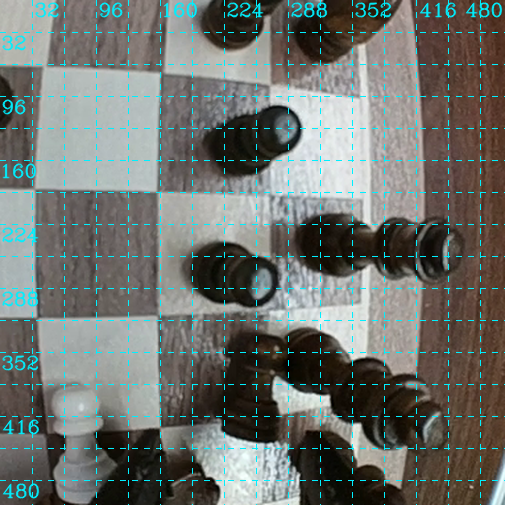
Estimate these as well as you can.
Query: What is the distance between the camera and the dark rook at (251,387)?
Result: about 4 inches
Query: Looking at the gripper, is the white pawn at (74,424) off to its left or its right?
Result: left
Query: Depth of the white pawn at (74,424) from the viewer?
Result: about 4 inches
